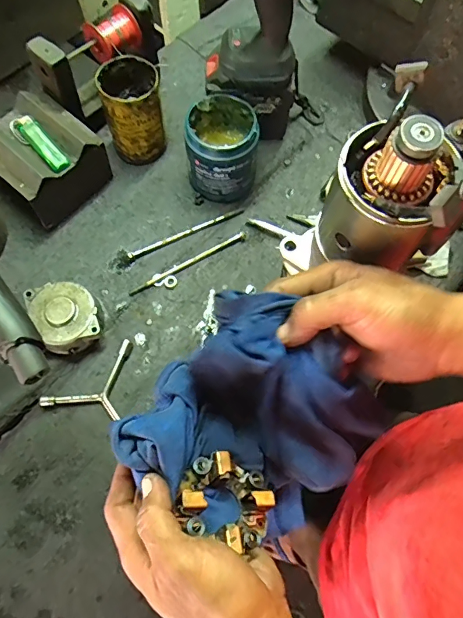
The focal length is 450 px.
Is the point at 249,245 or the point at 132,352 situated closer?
the point at 132,352

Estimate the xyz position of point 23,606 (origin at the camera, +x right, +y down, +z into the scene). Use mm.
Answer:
(-211, 302, 454)

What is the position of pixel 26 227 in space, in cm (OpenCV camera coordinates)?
(-27.5, -11.0, 60.0)

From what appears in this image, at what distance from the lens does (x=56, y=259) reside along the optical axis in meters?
0.58

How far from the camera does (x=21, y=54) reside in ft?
7.34

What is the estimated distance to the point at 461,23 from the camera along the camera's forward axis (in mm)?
520

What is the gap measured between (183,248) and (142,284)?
7.3cm

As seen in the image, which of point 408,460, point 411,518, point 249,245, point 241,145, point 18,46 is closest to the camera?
point 411,518

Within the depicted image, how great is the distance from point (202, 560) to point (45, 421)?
32.2cm

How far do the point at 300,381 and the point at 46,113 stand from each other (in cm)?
46.7

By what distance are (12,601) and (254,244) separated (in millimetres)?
485

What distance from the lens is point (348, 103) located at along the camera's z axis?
27.38 inches

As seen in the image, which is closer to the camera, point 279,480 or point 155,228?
point 279,480

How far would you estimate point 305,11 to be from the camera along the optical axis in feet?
2.54

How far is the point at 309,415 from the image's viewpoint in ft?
1.06

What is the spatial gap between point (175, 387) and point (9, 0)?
7.831 ft

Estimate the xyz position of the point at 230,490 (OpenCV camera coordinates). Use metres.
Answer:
(-0.001, 0.136, 0.334)

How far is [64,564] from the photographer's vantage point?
1.554 ft

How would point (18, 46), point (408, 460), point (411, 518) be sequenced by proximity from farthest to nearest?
point (18, 46) > point (408, 460) > point (411, 518)

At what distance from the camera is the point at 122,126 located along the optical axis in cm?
57.5

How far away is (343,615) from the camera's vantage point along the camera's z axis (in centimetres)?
44.3

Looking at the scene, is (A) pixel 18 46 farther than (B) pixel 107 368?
Yes

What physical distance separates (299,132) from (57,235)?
38.4cm
